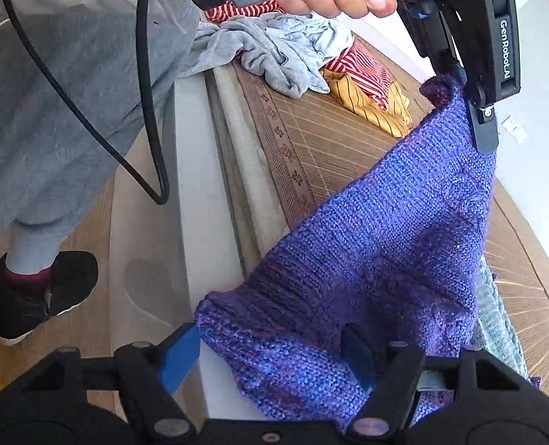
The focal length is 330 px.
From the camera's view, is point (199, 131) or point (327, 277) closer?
point (327, 277)

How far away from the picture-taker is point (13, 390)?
0.173 ft

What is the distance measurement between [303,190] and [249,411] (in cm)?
16.9

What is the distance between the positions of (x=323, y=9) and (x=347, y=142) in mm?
248

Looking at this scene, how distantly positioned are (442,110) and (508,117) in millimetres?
2072

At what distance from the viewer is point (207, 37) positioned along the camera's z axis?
0.343m

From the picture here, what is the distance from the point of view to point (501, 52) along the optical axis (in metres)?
0.111

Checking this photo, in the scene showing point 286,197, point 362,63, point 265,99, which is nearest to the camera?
point 286,197

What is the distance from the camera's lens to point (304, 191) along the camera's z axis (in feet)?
0.860

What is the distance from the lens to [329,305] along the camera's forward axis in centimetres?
17.2

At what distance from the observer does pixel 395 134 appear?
503 millimetres

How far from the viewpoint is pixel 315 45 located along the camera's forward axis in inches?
17.77

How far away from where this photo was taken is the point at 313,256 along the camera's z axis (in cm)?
17.4

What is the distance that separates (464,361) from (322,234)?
10.9 centimetres

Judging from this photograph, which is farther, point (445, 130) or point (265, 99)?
point (265, 99)

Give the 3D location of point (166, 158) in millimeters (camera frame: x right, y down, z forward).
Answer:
(-81, -49, 244)

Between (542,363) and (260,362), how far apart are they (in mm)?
494

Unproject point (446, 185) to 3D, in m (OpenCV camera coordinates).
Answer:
(0.100, -0.023, 0.179)

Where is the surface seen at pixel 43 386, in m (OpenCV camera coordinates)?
(-0.059, 0.040, 0.063)

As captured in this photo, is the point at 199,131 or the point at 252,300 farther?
the point at 199,131

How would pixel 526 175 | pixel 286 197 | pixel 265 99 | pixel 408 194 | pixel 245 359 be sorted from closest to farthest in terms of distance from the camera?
pixel 245 359 < pixel 408 194 < pixel 286 197 < pixel 265 99 < pixel 526 175

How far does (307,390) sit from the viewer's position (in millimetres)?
123

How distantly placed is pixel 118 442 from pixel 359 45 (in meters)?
0.664
